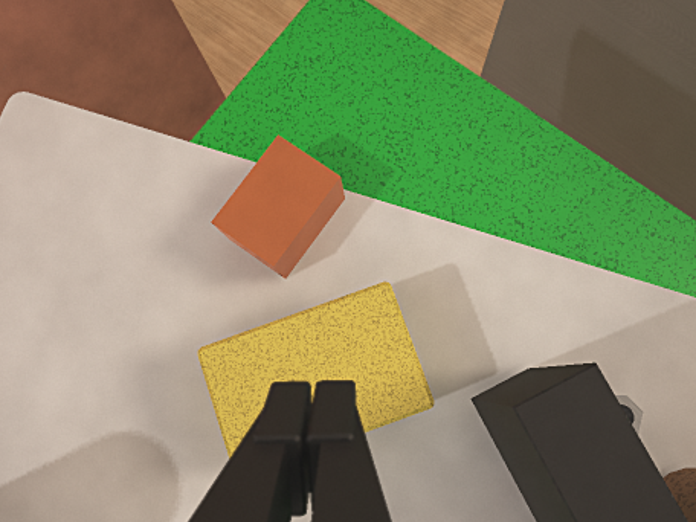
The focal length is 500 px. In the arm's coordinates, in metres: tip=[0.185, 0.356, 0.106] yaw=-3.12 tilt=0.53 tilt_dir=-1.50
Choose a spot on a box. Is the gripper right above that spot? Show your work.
Box: at (597, 492)
Where the gripper would land: (355, 395)
Error right in the image: about 0.086 m
Error up in the image: about -0.034 m
Image right, in the arm's axes = (cos(yaw), sin(yaw)) = (cos(-3.12), sin(-3.12)) = (-1.000, -0.022)
Image up, in the arm's axes = (-sin(yaw), cos(yaw)) = (0.022, -1.000)
Move = error right * image right + error up * image up = 0.086 * (-1.000, -0.022) + (-0.034) * (0.022, -1.000) = (-0.087, 0.032) m
New position = tip + move = (0.185, 0.356) + (-0.087, 0.032) = (0.098, 0.388) m
Length of the move = sqrt((-0.087)^2 + 0.032^2) = 0.093 m
Lined up (within 0.02 m)? 0.093 >= 0.02, so no
